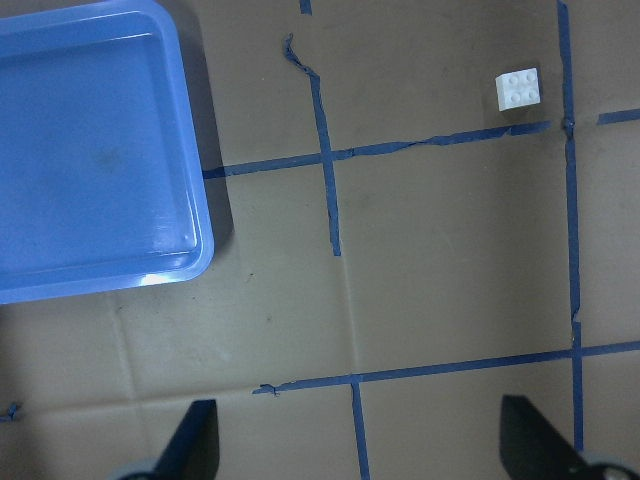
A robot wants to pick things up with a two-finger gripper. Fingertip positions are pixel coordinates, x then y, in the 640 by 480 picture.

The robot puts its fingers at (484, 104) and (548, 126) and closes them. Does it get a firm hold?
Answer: No

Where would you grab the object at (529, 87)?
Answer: [[485, 96], [543, 84]]

